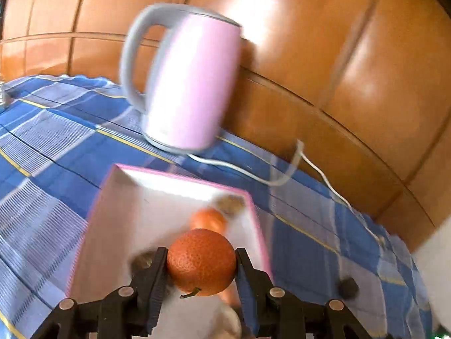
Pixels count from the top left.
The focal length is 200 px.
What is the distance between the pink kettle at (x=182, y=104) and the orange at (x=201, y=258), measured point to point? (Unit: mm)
259 millimetres
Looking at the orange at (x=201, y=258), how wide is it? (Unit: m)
0.035 metres
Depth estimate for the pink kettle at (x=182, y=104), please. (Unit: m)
0.286 metres
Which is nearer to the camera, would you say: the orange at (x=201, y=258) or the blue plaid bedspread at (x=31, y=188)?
the orange
